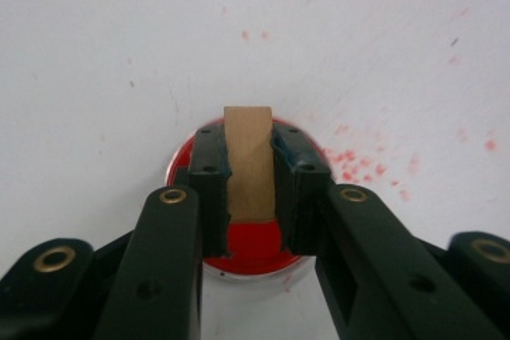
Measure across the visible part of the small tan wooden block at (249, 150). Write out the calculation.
True size ≈ 3.9 cm
Edge pixels: (248, 106), (251, 221)
Apparent size = √((251 − 248)² + (221 − 106)²) = 115 px
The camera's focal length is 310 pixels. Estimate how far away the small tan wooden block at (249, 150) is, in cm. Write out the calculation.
Distance = focal length × true size / apparent size = 310 × 3.9 / 115 = 10.5 cm
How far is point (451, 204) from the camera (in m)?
0.15
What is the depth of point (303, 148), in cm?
9.2
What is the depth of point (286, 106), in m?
0.17
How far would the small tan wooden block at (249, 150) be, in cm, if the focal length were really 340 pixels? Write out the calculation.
Distance = focal length × true size / apparent size = 340 × 3.9 / 115 = 11.5 cm
